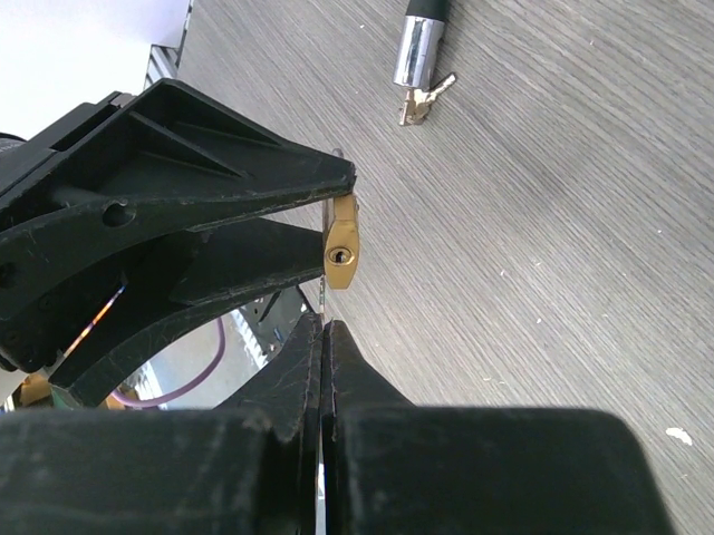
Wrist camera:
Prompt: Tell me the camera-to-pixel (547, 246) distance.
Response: 10.6 inches

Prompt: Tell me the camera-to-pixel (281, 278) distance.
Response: 7.6 inches

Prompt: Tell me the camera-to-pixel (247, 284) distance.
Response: 7.4 inches

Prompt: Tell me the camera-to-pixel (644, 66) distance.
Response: 8.8 inches

